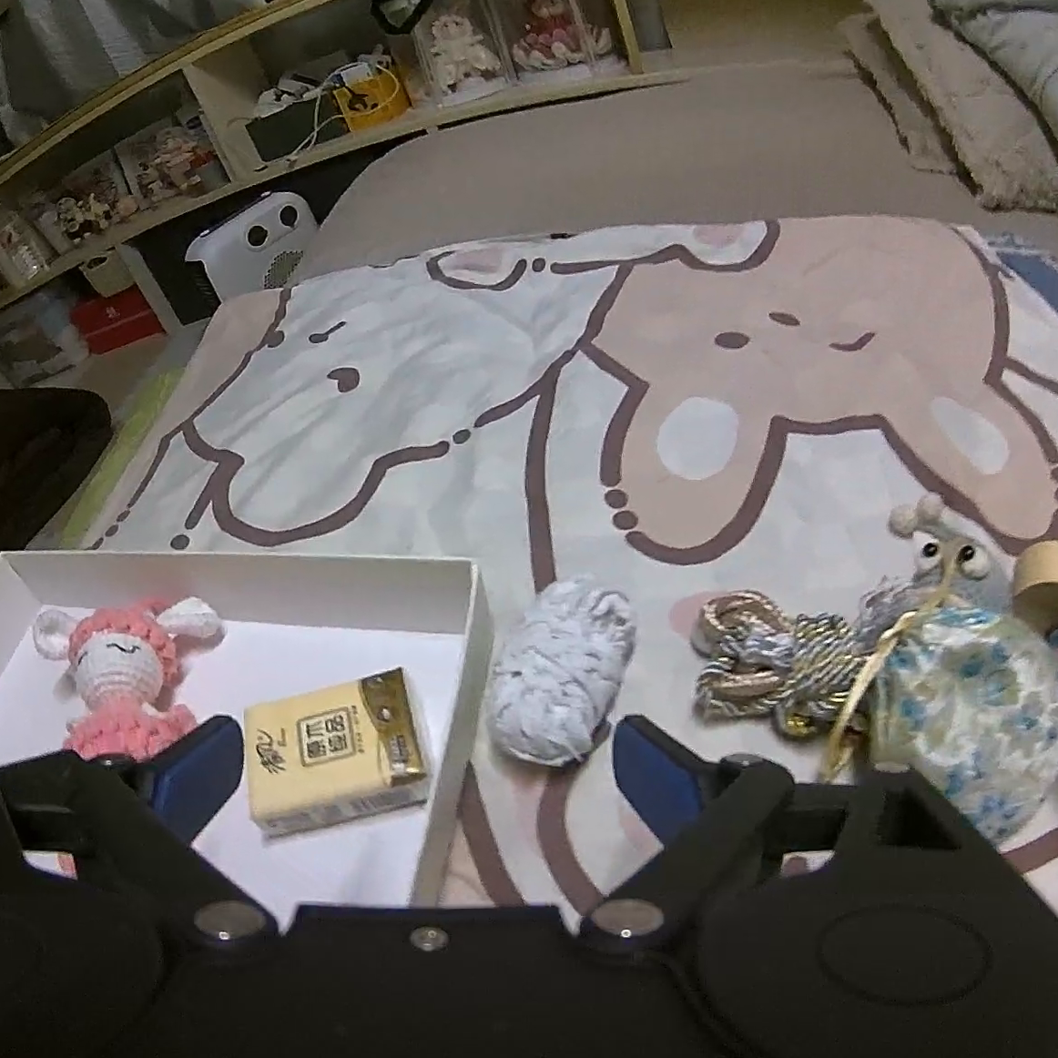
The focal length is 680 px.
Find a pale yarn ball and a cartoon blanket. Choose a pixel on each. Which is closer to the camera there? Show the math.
Pale yarn ball: pixel (554, 668), depth ≈ 24.8 cm
Cartoon blanket: pixel (422, 401), depth ≈ 44.4 cm
Compare the depths: 24.8 < 44.4
Answer: pale yarn ball
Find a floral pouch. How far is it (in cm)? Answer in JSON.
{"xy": [968, 727], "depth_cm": 17.0}
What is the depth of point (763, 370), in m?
0.37
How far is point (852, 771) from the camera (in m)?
0.21
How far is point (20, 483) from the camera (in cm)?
94.6
